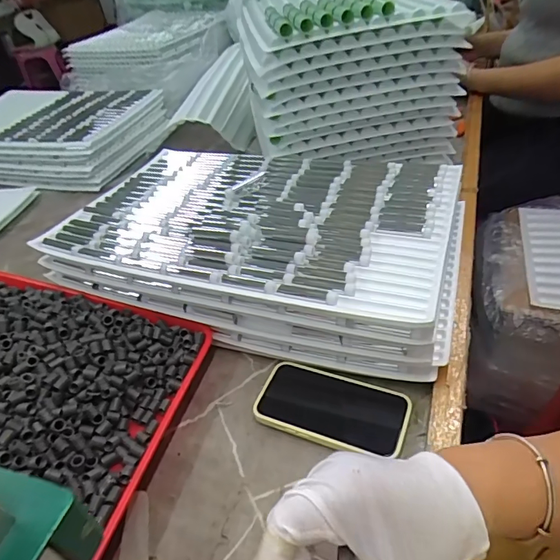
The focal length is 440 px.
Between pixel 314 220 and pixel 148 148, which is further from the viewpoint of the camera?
pixel 148 148

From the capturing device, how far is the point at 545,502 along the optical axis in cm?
26.2

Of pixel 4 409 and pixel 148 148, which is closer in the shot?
pixel 4 409

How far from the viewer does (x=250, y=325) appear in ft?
1.66

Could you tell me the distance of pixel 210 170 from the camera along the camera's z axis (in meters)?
0.69

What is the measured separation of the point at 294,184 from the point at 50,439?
0.43 meters

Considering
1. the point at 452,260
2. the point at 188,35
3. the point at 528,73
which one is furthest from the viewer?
the point at 188,35

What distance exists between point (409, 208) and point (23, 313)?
485mm

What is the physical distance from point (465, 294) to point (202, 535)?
38.2 cm

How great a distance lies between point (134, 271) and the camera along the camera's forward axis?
1.682ft

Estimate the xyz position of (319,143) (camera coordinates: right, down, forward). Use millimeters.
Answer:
(65, -224, 725)

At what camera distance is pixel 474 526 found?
23.0 centimetres

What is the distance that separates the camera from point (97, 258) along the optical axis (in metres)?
0.53

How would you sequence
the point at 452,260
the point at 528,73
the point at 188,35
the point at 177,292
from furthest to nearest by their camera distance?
the point at 188,35 > the point at 528,73 > the point at 452,260 > the point at 177,292

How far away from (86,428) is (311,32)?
1.880ft

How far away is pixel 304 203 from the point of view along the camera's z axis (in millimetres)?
575

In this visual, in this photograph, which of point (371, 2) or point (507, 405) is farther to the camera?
point (507, 405)

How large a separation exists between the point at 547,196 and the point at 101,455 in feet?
3.58

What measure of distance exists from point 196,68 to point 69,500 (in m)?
1.21

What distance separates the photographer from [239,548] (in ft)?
1.22

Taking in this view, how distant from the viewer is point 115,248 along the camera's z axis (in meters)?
0.54

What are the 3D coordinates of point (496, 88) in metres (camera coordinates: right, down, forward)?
(0.471, -0.417, 0.961)

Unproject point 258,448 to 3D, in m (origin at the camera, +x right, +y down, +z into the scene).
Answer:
(-0.021, 0.167, 0.440)
